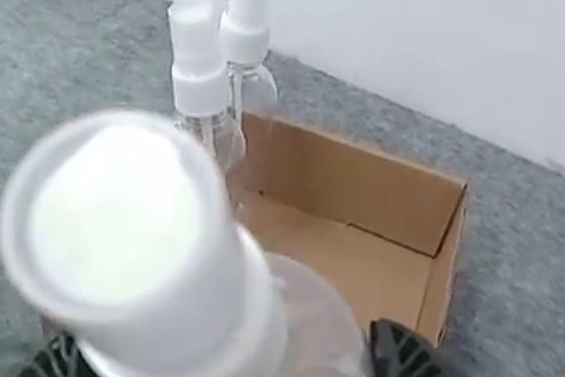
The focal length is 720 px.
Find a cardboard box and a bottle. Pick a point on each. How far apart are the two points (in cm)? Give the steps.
Cardboard box: pixel (362, 215), depth ≈ 47.7 cm
Bottle: pixel (187, 33), depth ≈ 32.5 cm
Difference across the image ≈ 13.6 cm
Depth difference = 47.7 - 32.5 = 15.2 cm
Total distance = √(difference across the image² + depth difference²) = √(13.6² + 15.2²) = 20.4 cm
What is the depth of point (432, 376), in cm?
10.8
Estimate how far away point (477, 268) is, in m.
0.464
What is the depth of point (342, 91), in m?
0.622
